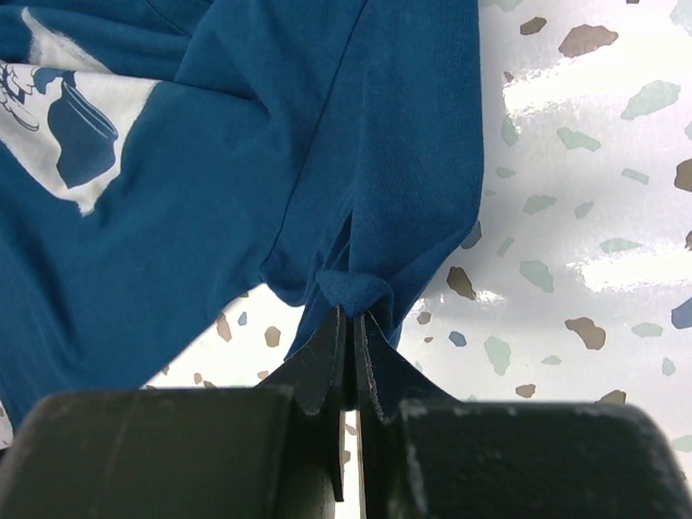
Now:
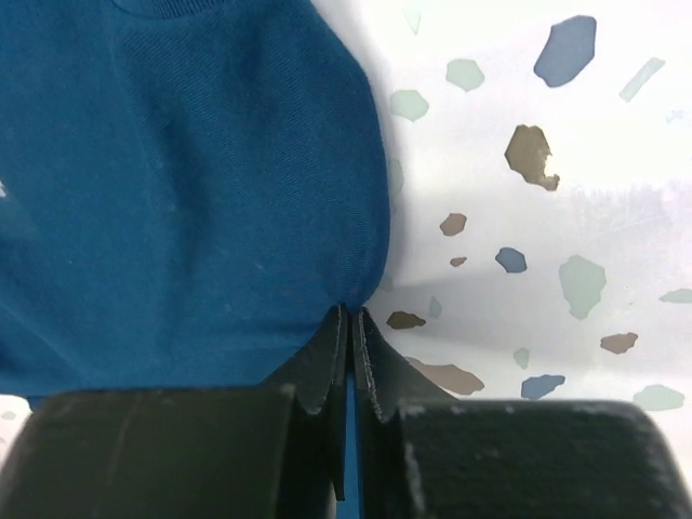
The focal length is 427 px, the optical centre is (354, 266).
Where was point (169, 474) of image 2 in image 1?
on the gripper
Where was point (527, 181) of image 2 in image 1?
[459, 294]
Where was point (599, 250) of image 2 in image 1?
[503, 333]
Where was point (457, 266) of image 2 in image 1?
[428, 342]
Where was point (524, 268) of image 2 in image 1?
[465, 343]
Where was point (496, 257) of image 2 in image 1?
[449, 337]
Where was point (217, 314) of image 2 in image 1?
hidden
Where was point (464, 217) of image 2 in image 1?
[429, 314]
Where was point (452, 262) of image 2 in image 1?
[425, 339]
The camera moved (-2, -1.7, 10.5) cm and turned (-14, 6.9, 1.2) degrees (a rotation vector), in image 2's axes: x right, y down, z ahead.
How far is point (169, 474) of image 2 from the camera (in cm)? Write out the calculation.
Match in image 1: it moves with the camera, so can't triangulate
Estimated depth ≈ 3.0 cm
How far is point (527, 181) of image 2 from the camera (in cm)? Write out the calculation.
Match in image 1: (459, 294)
Lens distortion: small
Corrected for the turn = (459, 294) rotated by (14, -6.9, -1.2) degrees = (406, 188)
Disparity in x = 406 − 527 = -121 px
Pixels from centre = 406 − 354 = 52 px
Depth = (focal length × move right − pixels from centre × move ahead) / disparity = (427 × (-2) − 52 × 10.5) / (-121) = (-854 − 546) / (-121) = -1400 / (-121) = 11.6 cm
